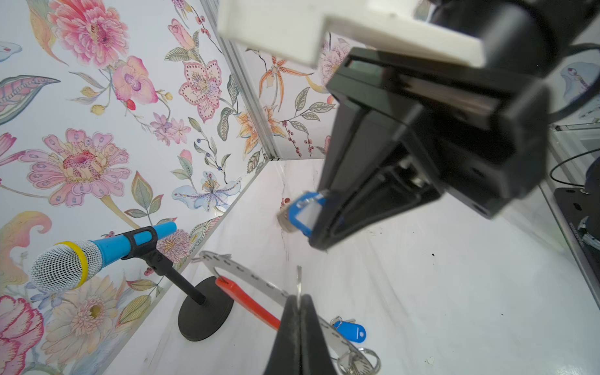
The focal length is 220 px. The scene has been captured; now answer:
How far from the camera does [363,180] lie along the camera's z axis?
10.3cm

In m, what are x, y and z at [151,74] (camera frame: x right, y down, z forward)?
(-0.360, -0.257, 0.523)

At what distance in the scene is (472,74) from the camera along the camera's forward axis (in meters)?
0.08

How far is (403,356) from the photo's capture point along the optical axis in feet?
0.96

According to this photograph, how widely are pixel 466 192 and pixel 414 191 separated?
24 millimetres

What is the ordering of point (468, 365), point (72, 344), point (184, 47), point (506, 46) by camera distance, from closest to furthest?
point (506, 46) < point (468, 365) < point (72, 344) < point (184, 47)

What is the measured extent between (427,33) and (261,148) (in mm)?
832

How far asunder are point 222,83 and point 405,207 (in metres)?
0.72

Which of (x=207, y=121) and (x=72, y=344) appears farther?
(x=207, y=121)

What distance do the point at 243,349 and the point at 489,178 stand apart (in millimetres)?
409

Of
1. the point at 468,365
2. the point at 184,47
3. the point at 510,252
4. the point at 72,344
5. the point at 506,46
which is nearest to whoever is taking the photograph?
the point at 506,46

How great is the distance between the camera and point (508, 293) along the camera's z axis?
305 mm

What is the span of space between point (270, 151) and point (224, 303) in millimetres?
582

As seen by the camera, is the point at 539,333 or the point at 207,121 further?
the point at 207,121

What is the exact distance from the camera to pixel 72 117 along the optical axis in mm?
410

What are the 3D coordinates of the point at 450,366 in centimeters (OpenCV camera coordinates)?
(18.5, 20.5, 27.1)

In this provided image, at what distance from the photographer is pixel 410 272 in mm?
367

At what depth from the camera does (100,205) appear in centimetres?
45.2

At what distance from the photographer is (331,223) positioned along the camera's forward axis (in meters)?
0.12

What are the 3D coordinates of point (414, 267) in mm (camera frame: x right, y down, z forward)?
(194, 125, 371)

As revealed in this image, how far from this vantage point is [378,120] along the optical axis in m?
0.10

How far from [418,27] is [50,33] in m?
0.61

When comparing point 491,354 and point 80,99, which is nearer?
point 491,354
